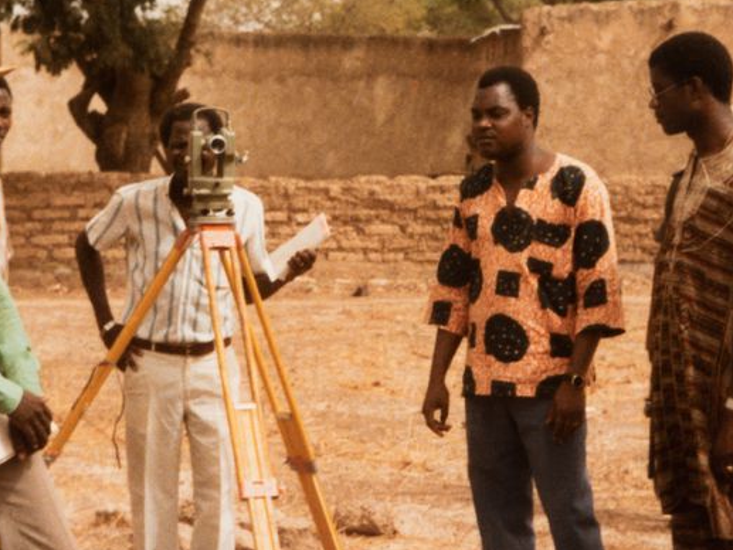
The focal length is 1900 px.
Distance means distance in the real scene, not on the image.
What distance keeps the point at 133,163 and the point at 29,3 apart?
263cm

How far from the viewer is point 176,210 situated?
4977 millimetres

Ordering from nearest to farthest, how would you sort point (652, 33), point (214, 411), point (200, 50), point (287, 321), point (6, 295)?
1. point (6, 295)
2. point (214, 411)
3. point (287, 321)
4. point (652, 33)
5. point (200, 50)

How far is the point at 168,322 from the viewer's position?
195 inches

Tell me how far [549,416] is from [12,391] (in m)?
1.27

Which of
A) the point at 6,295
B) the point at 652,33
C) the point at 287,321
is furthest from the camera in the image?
the point at 652,33

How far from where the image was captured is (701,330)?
4031mm

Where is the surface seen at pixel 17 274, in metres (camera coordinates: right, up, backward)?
(-2.63, 0.01, -14.28)

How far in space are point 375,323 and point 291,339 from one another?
83 centimetres

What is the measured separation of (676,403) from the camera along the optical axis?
408 centimetres

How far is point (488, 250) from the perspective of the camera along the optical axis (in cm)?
446

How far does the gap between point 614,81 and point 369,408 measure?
6.50 metres

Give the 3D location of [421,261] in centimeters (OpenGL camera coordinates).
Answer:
(42, 10, -1445)

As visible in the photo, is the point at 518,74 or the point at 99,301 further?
the point at 99,301

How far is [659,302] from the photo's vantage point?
411 cm

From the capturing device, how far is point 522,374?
4367 millimetres

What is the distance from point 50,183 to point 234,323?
9546mm

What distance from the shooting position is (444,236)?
14353 mm

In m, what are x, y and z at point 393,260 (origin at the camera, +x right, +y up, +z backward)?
(0.20, 0.11, -14.42)

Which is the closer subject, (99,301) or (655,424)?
(655,424)

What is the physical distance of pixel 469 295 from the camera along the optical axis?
455 cm

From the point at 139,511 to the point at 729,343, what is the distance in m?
1.83
